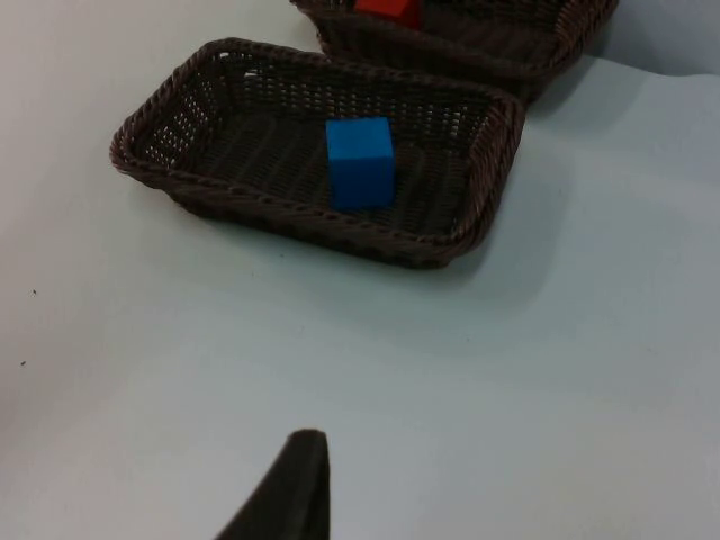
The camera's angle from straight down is 43°.
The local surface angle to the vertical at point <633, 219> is 90°.
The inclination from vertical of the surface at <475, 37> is 89°.
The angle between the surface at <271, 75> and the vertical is 20°.
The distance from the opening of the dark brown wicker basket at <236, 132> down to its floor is 5.1 centimetres.
